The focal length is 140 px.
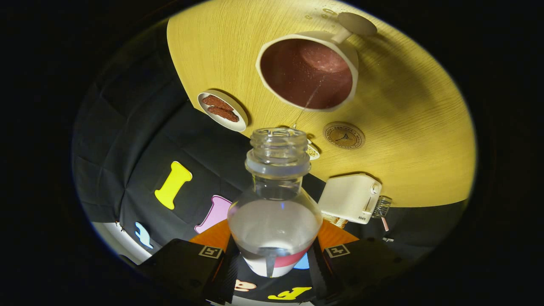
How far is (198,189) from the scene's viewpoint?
0.634 meters

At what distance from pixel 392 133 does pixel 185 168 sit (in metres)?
0.859

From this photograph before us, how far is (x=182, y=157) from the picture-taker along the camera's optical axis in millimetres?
655

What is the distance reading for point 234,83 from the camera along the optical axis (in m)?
0.288

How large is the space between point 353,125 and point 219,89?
36.4 cm

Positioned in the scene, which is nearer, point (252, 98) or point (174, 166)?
point (252, 98)

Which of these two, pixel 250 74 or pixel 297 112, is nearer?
pixel 250 74

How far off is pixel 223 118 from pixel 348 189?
1.731 ft

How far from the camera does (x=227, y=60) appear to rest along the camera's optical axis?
0.687 feet

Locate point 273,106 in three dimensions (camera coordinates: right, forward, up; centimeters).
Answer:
(-0.4, 31.8, 14.6)

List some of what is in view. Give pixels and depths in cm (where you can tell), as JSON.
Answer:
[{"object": "cup", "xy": [307, 72]}, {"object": "round coaster", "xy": [344, 135], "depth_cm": 27.9}, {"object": "light wooden table", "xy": [408, 140]}, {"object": "white toaster", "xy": [349, 197], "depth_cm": 35.8}, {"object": "small plate", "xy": [240, 120]}, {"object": "bottle", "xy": [275, 221]}]

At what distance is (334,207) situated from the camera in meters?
0.392

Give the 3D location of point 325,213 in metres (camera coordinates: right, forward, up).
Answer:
(0.176, 0.427, -0.216)

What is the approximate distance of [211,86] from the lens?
33.0 cm

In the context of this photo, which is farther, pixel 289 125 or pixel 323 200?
pixel 323 200

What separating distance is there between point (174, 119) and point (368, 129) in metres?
0.984

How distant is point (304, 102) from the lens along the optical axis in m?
0.146

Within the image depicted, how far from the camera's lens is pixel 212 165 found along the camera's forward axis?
67.0 centimetres
